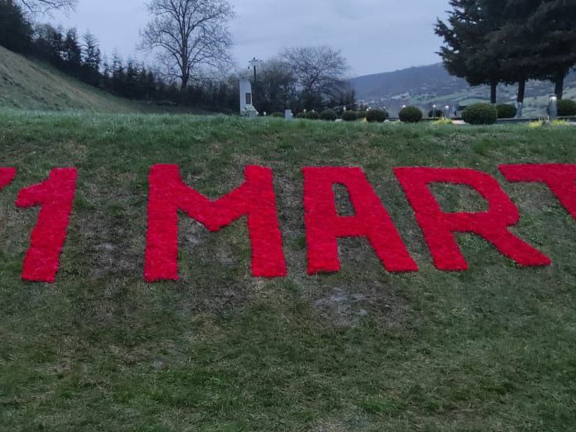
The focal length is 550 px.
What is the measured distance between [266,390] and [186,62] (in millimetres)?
43330

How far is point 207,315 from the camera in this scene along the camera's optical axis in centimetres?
749

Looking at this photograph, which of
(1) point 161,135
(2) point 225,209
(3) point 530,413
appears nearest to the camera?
(3) point 530,413

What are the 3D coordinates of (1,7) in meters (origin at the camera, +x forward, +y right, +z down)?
(36.40, -19.45, -14.12)

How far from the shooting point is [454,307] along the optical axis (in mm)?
7986

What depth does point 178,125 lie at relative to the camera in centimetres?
1218

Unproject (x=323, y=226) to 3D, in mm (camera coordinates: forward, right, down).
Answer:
(9426, 589, 173)

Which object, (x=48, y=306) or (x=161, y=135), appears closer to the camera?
(x=48, y=306)

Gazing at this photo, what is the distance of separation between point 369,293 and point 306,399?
100 inches

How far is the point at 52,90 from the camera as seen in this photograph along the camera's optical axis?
3176cm

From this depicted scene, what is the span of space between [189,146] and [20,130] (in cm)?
360

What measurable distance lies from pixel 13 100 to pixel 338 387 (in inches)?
999

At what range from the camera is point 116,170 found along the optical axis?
10.3 metres

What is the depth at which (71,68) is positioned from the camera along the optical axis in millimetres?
42439

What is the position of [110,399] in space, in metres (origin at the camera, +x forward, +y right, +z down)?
(5.79, -1.91, 1.98)

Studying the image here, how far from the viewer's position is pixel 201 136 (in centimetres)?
1158

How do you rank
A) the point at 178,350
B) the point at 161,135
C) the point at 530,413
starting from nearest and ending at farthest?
the point at 530,413
the point at 178,350
the point at 161,135

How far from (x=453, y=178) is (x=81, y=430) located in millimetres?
8273

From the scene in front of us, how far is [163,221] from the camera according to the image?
9.16 m

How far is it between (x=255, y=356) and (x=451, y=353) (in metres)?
2.45

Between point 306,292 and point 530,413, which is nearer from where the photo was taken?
point 530,413

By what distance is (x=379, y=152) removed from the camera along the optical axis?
11648 mm
